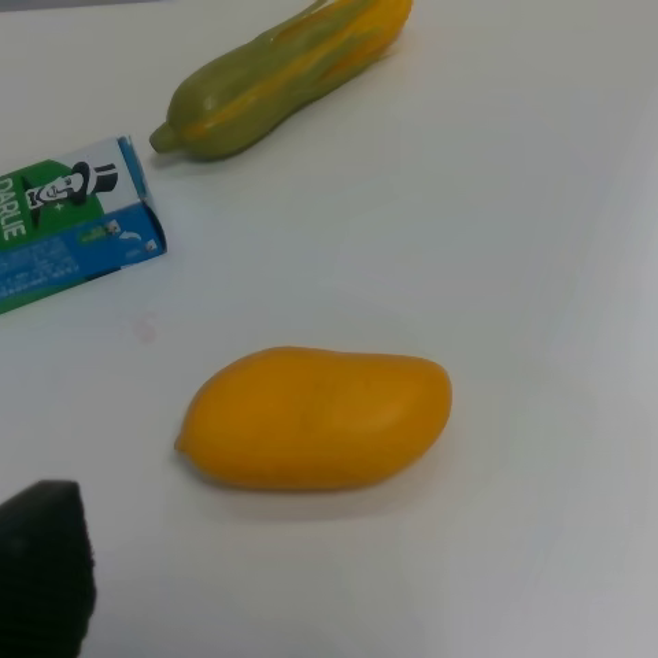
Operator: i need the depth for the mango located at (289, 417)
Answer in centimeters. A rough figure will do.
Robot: 35 cm
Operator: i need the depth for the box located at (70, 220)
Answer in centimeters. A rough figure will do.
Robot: 44 cm
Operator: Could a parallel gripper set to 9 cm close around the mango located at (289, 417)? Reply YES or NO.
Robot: YES
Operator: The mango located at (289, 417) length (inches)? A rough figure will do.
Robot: 5 in
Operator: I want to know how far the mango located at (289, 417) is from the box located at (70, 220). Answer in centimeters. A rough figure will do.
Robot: 19 cm
